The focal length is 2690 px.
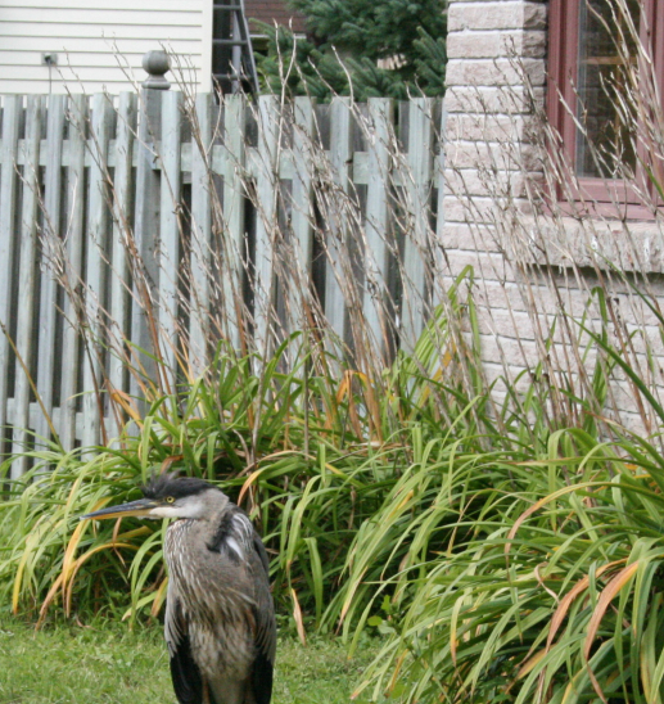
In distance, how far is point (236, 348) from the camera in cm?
1219

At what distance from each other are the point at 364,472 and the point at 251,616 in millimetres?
3480

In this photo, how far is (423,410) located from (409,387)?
1.24 m

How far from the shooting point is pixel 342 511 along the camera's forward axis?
10844 millimetres

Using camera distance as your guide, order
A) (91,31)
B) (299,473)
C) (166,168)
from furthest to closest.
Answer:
(91,31) > (166,168) > (299,473)

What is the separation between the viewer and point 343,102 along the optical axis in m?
12.0

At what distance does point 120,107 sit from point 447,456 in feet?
14.7

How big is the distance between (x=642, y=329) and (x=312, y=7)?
17.8m

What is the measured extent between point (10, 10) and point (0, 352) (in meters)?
16.8

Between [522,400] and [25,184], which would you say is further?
[25,184]

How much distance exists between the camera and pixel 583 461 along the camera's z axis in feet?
25.9

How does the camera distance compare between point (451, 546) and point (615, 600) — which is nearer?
point (615, 600)

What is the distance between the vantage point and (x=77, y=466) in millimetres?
12117

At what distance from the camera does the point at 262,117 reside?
12.9 m

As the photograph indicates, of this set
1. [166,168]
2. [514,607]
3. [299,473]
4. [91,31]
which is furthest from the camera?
[91,31]

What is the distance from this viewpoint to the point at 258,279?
39.0ft

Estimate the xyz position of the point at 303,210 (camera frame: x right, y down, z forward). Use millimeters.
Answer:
(-133, -665, 12643)

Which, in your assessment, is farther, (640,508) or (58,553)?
(58,553)

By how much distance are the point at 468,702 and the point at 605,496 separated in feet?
2.72

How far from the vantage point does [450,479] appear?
31.1ft

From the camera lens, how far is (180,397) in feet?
43.8

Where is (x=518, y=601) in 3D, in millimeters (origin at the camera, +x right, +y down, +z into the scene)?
(492, 660, 7109)

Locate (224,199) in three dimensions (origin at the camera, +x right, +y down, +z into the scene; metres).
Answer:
(-0.55, -0.77, 13.63)
